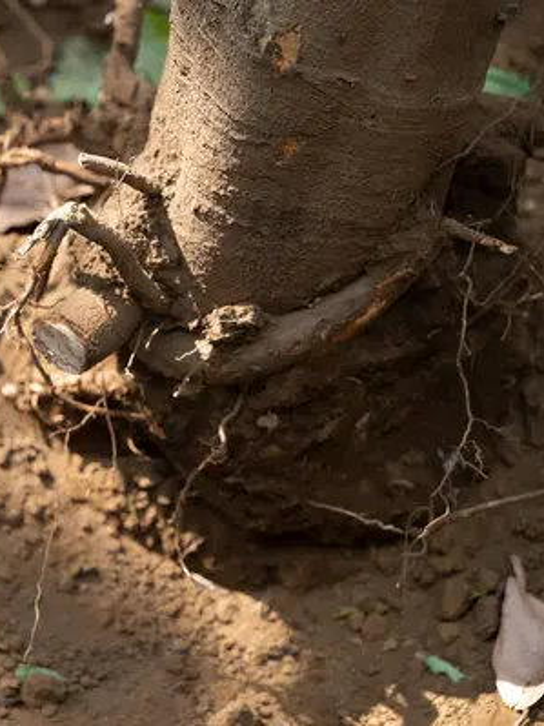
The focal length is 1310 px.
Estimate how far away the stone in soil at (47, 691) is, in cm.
220.5
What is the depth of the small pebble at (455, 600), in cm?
234.4
